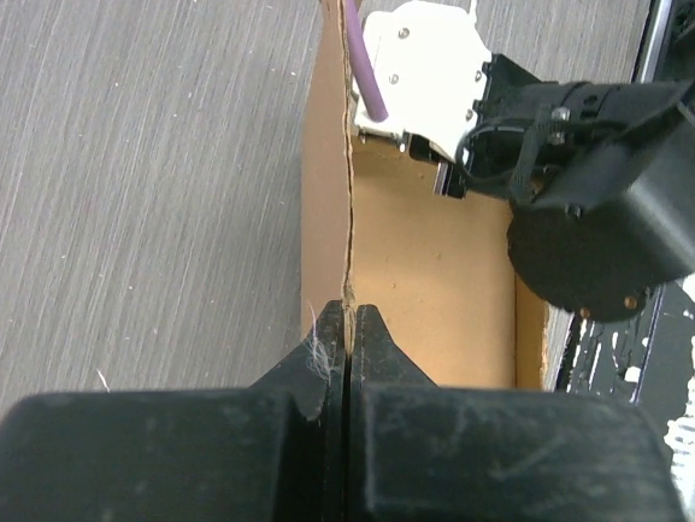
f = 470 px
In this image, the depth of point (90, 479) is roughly 0.031 m.
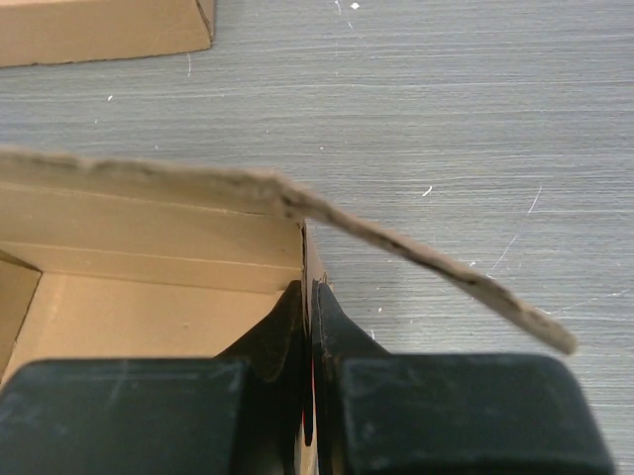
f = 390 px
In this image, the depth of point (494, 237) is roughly 0.327 m.
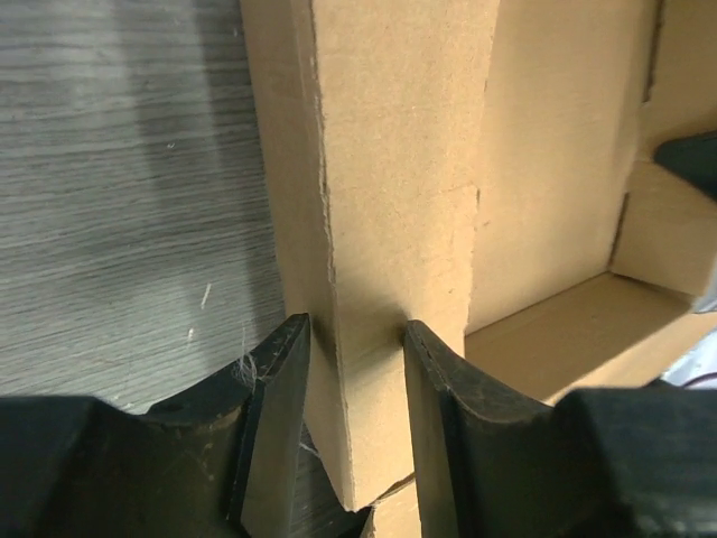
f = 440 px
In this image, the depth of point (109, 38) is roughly 0.124 m.
